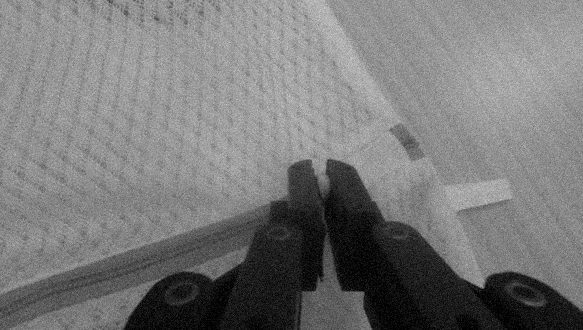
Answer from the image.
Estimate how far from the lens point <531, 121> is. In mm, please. About 155 mm from the camera.
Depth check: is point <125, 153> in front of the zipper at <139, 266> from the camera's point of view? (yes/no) No
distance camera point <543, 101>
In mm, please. About 159 mm.
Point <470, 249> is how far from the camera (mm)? Somewhere near 133 mm.
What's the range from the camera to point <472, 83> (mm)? Roughly 156 mm from the viewpoint.
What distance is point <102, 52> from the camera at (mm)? Depth: 132 mm.
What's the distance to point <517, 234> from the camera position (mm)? 138 mm, roughly.
